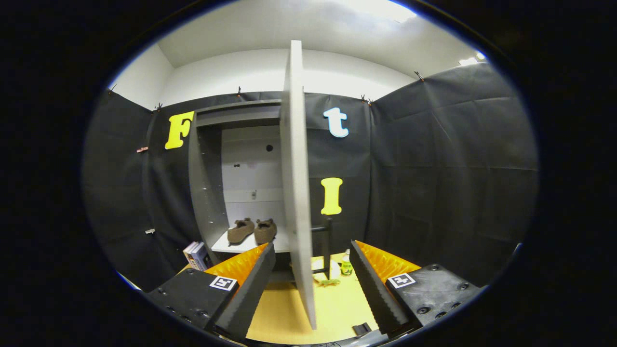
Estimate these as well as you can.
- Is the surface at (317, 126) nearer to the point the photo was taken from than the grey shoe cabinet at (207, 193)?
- nope
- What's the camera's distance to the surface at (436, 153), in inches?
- 25.3in
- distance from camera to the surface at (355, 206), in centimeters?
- 116.5cm
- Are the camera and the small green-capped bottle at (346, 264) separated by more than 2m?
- nope
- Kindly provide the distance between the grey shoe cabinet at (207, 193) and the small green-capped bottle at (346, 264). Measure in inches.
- 30.1in
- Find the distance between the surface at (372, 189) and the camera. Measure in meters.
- 1.159m
